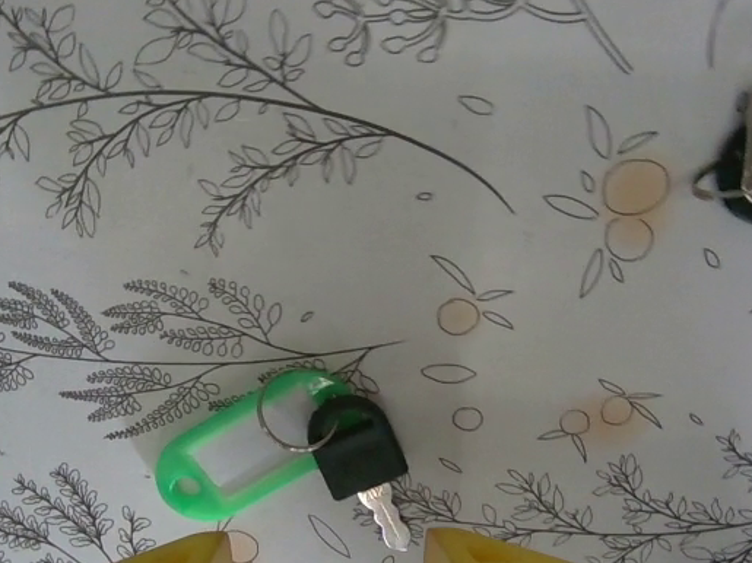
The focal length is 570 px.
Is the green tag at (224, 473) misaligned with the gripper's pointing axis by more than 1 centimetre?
yes

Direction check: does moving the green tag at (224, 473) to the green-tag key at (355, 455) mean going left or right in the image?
right

